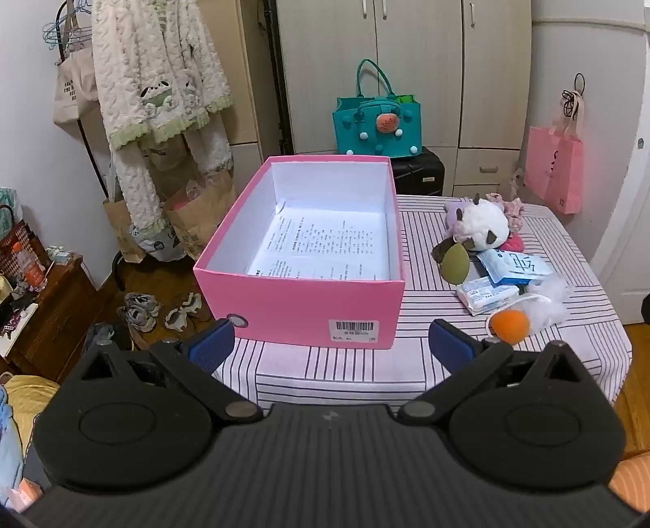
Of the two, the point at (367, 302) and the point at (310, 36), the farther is the point at (310, 36).
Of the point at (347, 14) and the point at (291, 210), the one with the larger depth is the point at (347, 14).
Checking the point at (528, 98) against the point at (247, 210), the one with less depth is the point at (247, 210).
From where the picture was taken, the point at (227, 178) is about 50 inches away.
